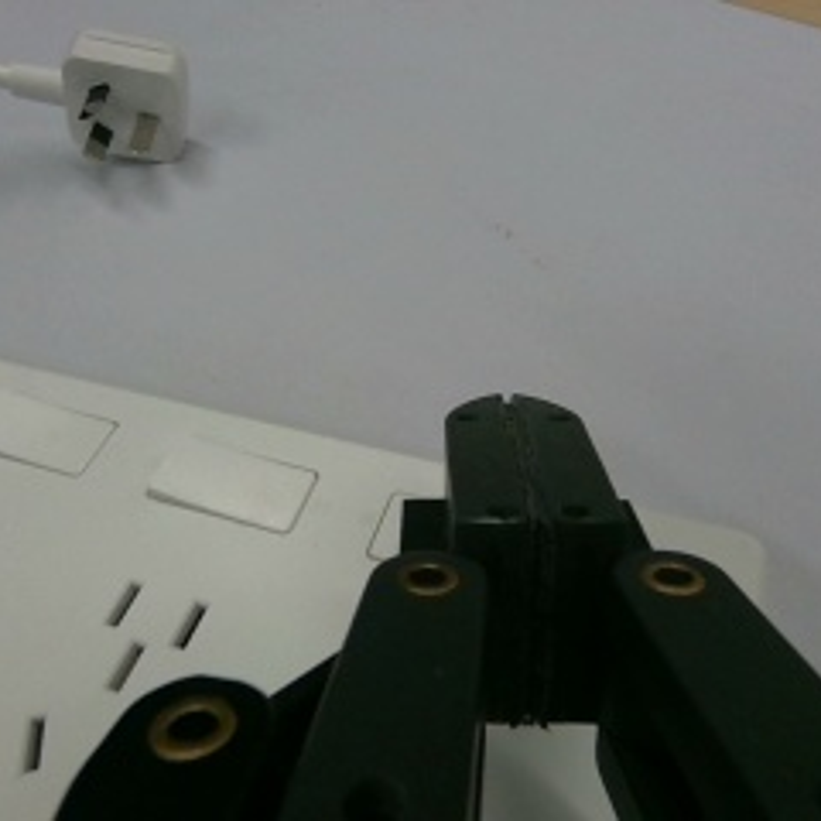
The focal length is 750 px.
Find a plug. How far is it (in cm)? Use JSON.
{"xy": [124, 73], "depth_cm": 22.6}
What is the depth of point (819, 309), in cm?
18.8
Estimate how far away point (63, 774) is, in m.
0.105
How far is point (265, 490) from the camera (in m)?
0.133
